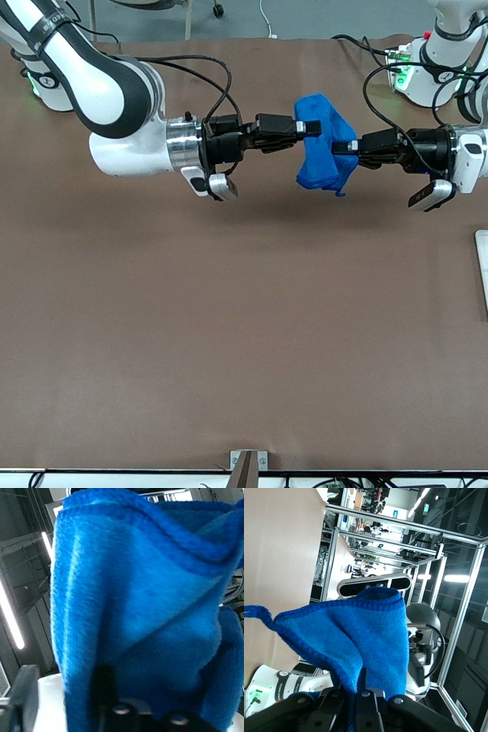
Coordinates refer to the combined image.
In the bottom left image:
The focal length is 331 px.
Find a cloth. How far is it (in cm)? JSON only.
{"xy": [154, 612], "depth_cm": 12.3}
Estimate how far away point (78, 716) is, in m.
0.13
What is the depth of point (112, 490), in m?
0.12
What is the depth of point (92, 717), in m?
0.13
